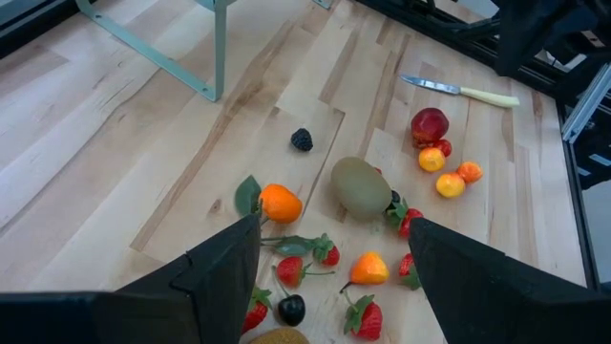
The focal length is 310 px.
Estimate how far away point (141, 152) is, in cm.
31.5
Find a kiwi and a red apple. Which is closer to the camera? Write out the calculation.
Kiwi: at (361, 187), depth ≈ 31.8 cm
Red apple: at (430, 120), depth ≈ 40.2 cm
Comparison: 31.8 < 40.2
Closer: kiwi
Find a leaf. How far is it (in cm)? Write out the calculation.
Location: (249, 189)
Edges: (236, 208), (259, 186)
Size in the image = sqrt((259 - 236)^2 + (208 - 186)^2) = 32 px
Physical size ≈ 3.2 cm
Distance from the camera = focal length * physical size / size in the image = 310 * 3.2 / 32 = 31.0 cm
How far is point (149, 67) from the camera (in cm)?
36.9
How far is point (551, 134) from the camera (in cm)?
52.6
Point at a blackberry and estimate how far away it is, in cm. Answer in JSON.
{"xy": [300, 138], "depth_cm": 35.7}
